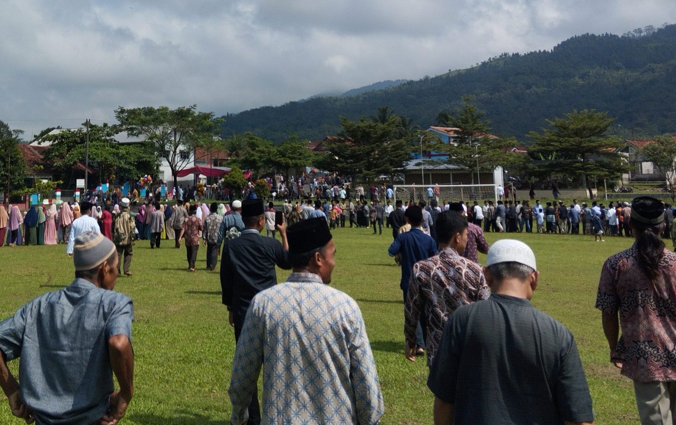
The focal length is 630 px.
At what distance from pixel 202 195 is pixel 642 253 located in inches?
1871

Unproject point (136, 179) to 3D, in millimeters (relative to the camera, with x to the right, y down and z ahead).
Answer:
(-16914, -2786, 52773)

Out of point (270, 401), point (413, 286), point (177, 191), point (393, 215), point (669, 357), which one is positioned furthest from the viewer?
point (177, 191)

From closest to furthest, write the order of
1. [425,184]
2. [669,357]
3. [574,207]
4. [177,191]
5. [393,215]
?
[669,357] → [393,215] → [574,207] → [177,191] → [425,184]

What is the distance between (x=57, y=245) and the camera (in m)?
24.0

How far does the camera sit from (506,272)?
2.88 metres

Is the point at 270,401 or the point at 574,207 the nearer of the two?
the point at 270,401

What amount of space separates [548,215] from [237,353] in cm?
3129

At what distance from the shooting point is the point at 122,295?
121 inches

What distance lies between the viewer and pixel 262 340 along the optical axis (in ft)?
10.1

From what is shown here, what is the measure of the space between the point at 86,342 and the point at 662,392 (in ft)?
11.5

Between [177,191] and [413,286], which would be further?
[177,191]

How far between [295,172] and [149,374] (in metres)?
57.5

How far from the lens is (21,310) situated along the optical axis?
10.3 feet

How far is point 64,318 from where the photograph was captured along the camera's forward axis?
3.04m

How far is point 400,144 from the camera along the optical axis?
2199 inches

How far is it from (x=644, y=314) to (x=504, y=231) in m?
30.2

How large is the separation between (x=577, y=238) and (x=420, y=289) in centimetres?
2722

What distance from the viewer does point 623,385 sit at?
22.3ft

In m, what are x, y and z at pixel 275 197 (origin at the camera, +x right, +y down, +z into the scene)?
(-4.79, -1.13, 48.25)

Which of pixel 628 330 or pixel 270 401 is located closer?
pixel 270 401

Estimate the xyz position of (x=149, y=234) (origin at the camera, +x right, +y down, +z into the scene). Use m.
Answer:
(-8.03, 0.92, 26.71)

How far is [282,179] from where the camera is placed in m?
55.8
